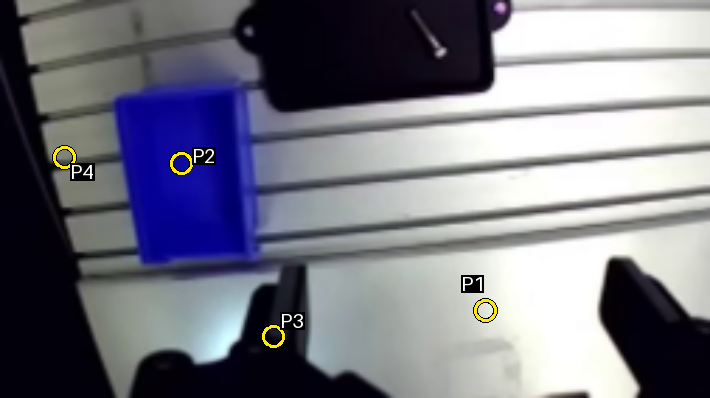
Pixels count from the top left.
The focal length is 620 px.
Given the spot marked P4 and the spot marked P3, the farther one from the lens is the spot marked P4.
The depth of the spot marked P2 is 55.9 centimeters.
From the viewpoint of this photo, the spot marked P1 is 61.8 centimeters away.
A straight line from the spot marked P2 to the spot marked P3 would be 45.7 centimeters long.
